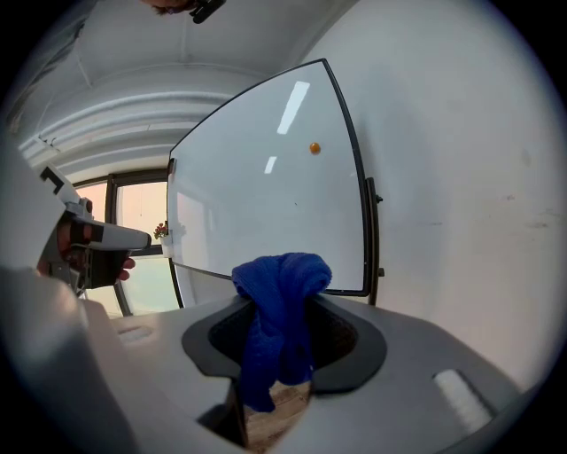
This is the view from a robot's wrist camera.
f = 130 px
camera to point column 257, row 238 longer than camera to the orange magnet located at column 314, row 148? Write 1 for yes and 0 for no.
1

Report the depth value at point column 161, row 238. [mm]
around 766 mm

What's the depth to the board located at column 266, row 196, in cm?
around 45 cm

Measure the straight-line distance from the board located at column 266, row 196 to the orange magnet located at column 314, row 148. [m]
around 0.22 m

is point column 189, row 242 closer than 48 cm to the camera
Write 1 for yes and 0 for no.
0

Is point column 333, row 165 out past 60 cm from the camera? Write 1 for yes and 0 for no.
0

